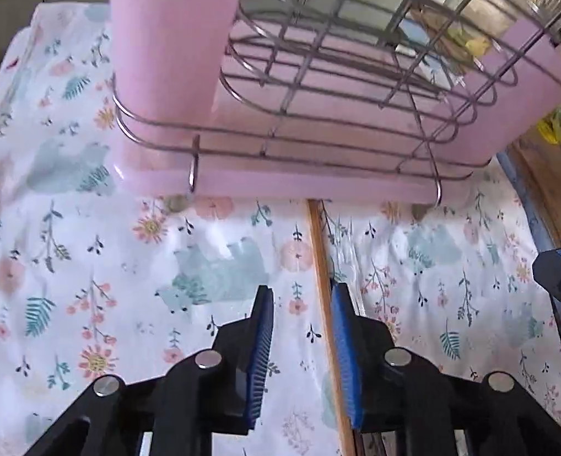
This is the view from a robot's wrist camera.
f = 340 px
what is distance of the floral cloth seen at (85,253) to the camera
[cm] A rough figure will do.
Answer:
Somewhere near 17 cm.
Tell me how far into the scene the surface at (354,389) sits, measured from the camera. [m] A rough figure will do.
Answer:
I'd estimate 0.08 m.
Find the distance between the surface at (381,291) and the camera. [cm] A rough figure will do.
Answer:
Around 22 cm.
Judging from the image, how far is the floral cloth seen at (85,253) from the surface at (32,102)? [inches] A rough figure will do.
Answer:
Close to 5 in.
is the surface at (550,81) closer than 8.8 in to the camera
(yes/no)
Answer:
Yes
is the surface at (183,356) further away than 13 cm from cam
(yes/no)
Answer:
Yes
